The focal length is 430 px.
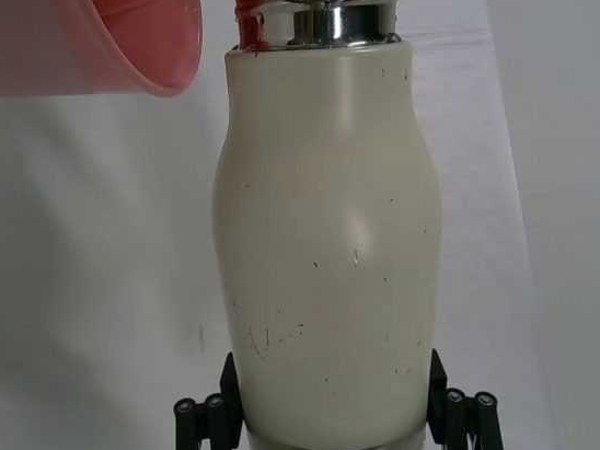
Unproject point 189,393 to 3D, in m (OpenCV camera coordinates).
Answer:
(-0.075, 0.115, 0.295)

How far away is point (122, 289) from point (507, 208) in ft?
1.486

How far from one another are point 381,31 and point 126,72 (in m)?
0.062

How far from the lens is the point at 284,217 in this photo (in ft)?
0.371

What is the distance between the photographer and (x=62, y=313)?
0.189m

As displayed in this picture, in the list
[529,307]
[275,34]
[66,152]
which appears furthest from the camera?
[529,307]

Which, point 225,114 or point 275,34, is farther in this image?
point 225,114

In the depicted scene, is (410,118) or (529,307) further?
(529,307)

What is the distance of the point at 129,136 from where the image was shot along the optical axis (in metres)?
0.247

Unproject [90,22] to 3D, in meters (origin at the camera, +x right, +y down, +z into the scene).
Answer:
(-0.043, -0.042, 0.090)

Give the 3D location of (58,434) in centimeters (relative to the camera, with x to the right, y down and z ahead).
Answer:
(-10.0, 8.7, 18.2)

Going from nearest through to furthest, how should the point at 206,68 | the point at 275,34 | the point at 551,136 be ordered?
the point at 275,34
the point at 206,68
the point at 551,136

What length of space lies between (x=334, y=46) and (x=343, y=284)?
0.060 metres

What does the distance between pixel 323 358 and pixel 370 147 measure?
6.3 cm

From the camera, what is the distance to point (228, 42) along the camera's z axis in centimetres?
41.7

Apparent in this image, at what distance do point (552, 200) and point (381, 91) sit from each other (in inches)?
19.72

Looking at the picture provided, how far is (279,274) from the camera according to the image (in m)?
0.119

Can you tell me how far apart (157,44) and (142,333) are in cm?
16.8

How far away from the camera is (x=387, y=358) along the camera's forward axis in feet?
0.425

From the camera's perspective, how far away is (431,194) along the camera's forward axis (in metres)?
0.122

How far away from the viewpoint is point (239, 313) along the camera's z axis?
0.133m

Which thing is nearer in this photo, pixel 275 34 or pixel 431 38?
pixel 275 34

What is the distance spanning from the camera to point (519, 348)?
1.539 feet
